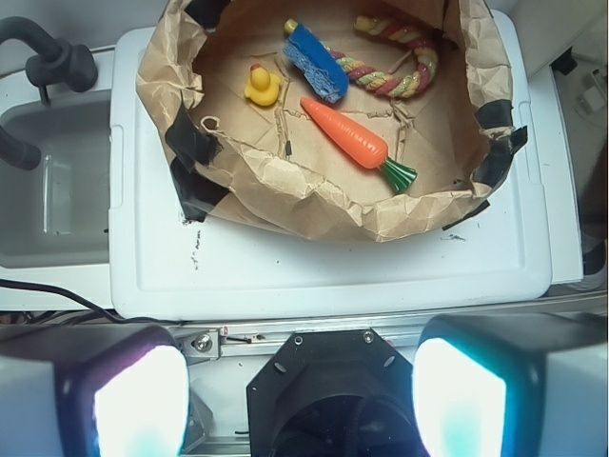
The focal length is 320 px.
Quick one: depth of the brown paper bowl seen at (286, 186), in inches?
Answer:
7.0
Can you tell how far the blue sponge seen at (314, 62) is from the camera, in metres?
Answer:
0.272
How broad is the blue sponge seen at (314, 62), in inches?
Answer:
1.2
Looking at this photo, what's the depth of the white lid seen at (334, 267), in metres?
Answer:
0.285
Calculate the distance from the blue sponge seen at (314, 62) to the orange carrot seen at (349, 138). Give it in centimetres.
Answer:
7.4
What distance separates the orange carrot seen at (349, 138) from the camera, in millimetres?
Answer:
278
